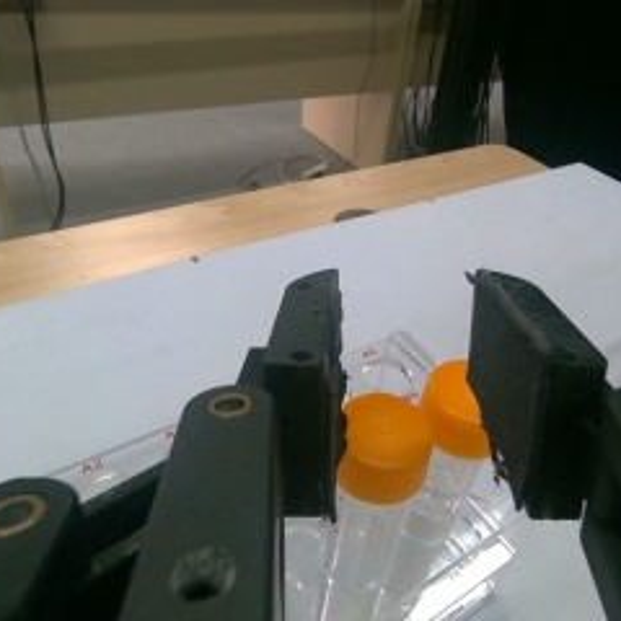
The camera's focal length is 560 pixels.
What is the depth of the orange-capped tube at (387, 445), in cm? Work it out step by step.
True size ≈ 1.9 cm
Edge pixels: (382, 504), (392, 393)
Size in the image = √((392 − 382)² + (504 − 393)²) = 111 px
Distance from the camera = focal length × true size / size in the image = 560 × 1.9 / 111 = 9.6 cm
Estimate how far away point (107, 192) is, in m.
1.771
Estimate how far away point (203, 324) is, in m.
0.311
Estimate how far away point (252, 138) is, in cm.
222.1
